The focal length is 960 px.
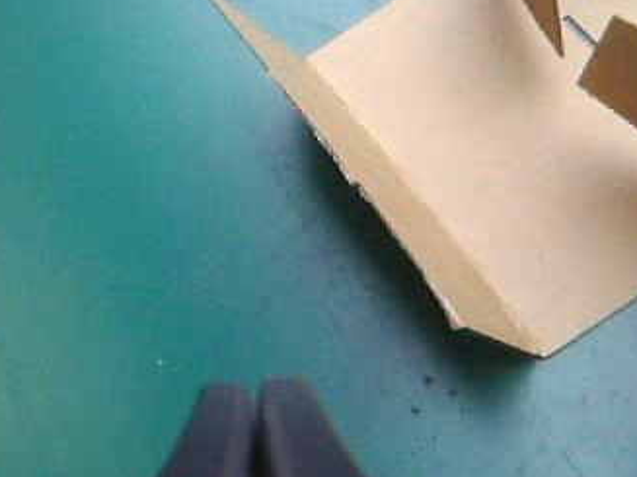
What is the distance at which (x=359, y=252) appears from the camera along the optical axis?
1.398 feet

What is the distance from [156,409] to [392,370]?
0.105 m

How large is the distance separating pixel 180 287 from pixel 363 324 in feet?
0.288

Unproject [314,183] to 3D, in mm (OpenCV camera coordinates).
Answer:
(-2, -25, 443)

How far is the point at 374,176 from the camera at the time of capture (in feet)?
1.266

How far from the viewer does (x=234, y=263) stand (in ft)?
1.438

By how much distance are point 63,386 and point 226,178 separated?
123 millimetres

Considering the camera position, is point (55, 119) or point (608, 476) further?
point (55, 119)

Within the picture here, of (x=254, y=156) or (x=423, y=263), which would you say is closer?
(x=423, y=263)

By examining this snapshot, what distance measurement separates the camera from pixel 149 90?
0.483 m

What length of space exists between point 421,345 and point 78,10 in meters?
0.264

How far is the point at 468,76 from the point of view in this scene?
44.0 cm

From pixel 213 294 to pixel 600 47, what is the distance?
0.195 meters

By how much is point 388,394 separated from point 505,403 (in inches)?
1.82

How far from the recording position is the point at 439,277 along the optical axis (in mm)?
346

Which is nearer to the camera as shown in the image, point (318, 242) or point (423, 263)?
point (423, 263)

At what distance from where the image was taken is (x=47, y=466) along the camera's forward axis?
16.78 inches

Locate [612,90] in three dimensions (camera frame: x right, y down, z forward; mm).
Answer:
(109, -55, 367)

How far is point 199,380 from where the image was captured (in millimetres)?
423

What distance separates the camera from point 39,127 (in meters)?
0.493

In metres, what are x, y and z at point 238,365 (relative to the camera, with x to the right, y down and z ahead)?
(-0.035, 0.055, 0.421)
